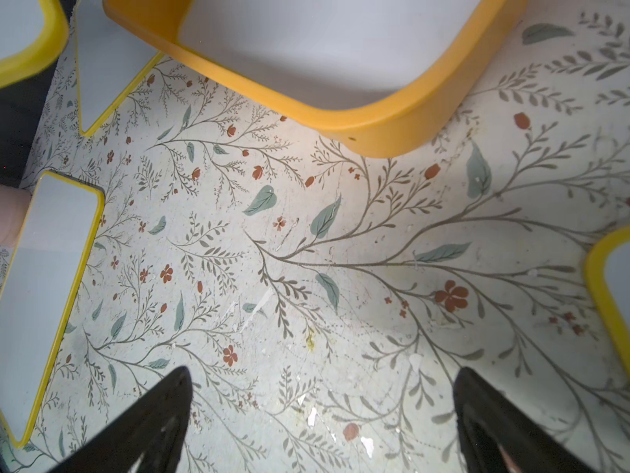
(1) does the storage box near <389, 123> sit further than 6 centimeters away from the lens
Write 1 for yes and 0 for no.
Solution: 1
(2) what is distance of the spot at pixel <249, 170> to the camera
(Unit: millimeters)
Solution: 229 millimeters.
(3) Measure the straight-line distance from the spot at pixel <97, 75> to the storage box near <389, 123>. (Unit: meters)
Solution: 0.494 meters.
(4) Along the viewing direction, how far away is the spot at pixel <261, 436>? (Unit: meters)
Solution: 0.183 meters.
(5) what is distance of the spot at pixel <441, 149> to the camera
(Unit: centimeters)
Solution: 15.7 centimeters.
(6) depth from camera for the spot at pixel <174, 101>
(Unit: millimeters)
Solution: 298 millimeters.
